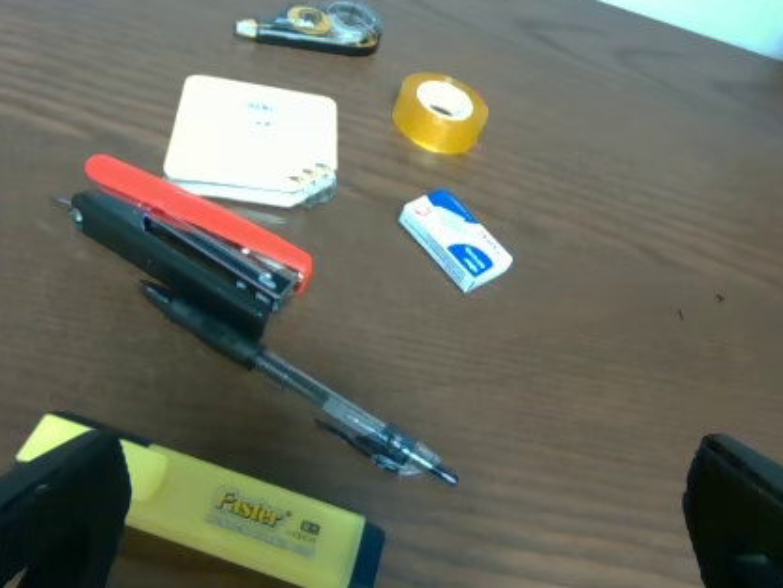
- Would a finger opening of 100 mm be too small for the tape roll at (442, 111)?
- no
- The yellow highlighter at (258, 525) stays put; if you carried the tape roll at (442, 111) there, would you move it right or left across the image?
- left
- The yellow highlighter at (258, 525): which way does the pen at (383, 444) have to move to get there, right or left?
- left
- Would carrying the pen at (383, 444) to the tape roll at (442, 111) move it farther from the camera or closer to the camera?
- farther
- Relative to the photo, should the tape roll at (442, 111) be pushed down or up so it arrives at the yellow highlighter at (258, 525)?
- down
- Quick one: is the tape roll at (442, 111) closer to the lens than the yellow highlighter at (258, 525), or farther?
- farther
- With the pen at (383, 444) as the fixed target, is the tape roll at (442, 111) moved down or up in the image?
- down
